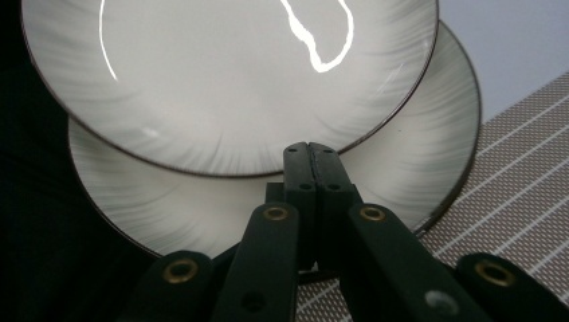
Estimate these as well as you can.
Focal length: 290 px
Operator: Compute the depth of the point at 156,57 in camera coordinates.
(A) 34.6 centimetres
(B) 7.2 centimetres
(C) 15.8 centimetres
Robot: C
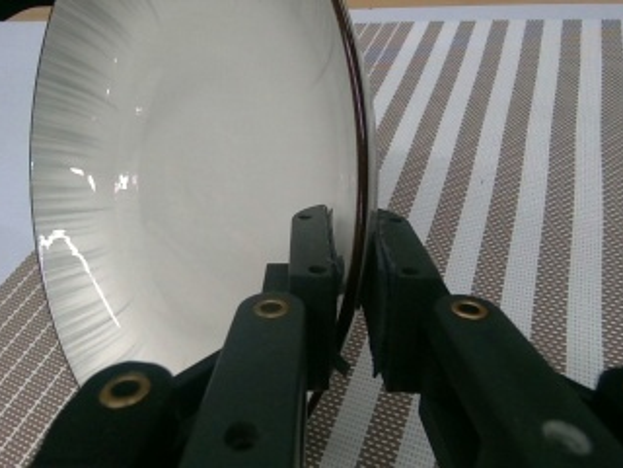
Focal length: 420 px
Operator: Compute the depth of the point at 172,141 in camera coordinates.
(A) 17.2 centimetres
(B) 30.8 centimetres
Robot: A
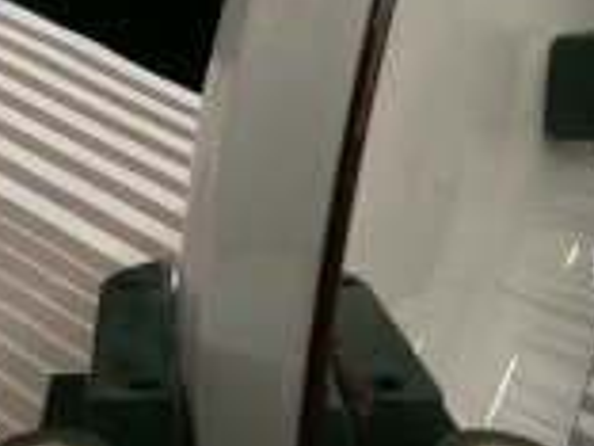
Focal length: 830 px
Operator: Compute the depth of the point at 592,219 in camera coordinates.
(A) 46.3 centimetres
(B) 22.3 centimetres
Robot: B
